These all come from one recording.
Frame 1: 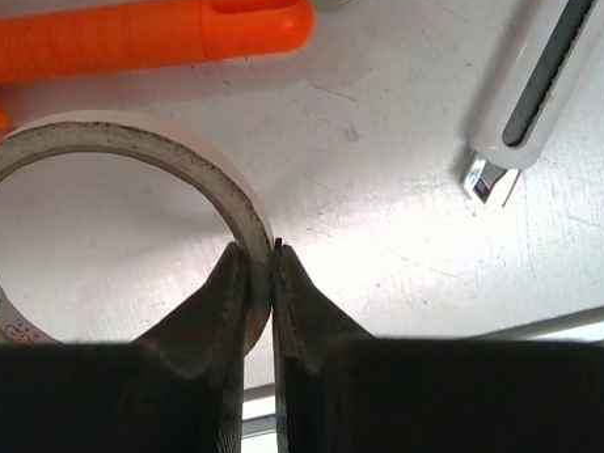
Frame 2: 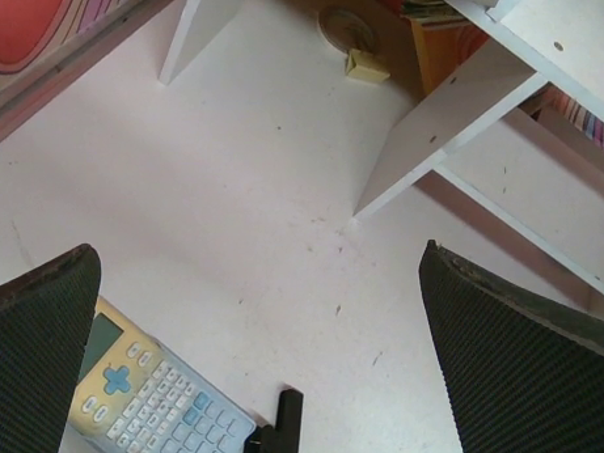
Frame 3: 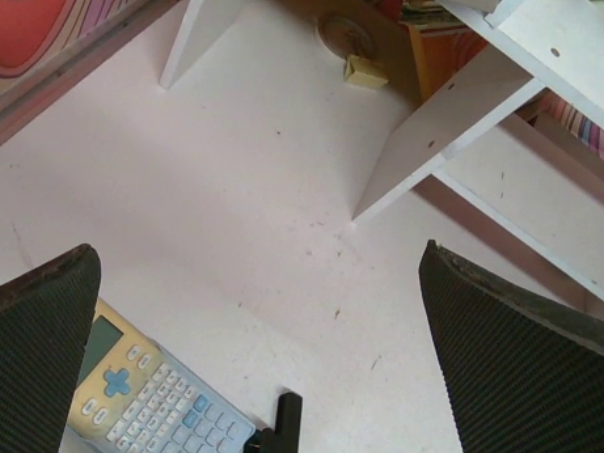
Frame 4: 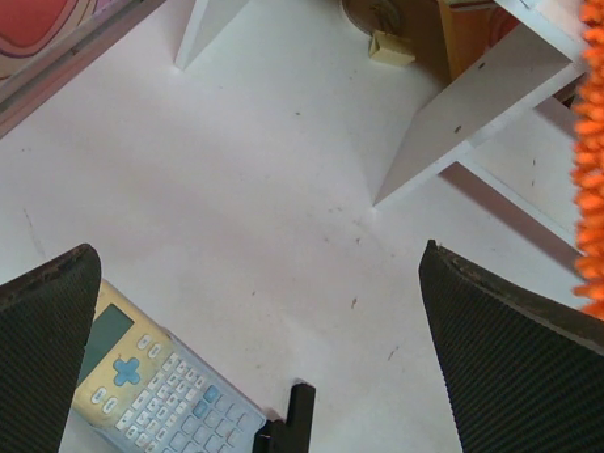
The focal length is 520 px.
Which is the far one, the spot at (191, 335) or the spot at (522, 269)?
The spot at (522, 269)

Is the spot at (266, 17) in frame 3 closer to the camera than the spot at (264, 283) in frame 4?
No

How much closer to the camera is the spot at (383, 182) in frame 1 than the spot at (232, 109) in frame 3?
0.323 m

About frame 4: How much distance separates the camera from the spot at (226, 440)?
0.373 m

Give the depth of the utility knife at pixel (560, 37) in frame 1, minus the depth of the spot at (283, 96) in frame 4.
-0.344 m

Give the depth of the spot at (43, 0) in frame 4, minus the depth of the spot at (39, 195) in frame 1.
0.213 m

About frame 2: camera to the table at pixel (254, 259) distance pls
0.472 m

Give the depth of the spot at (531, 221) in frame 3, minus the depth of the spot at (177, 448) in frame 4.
0.126 m

